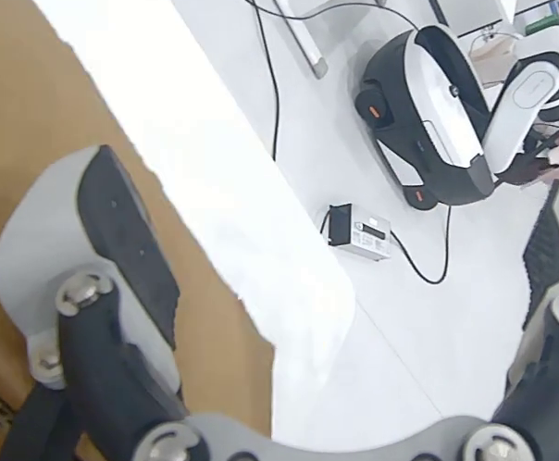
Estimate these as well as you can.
Going by depth from the camera, is pixel (130, 99) the nearer one relative to pixel (285, 13)?
A) No B) Yes
B) Yes
Going by depth from the camera, is pixel (552, 237) the nearer one relative to pixel (259, 68)?
A) No B) Yes
B) Yes
Going by depth from the camera, is pixel (510, 278) the nearer one relative to pixel (101, 381)?
A) Yes B) No
B) No
Depth estimate for pixel (445, 356), please.
A) 1.87 m B) 3.66 m C) 7.16 m
A) 1.87 m
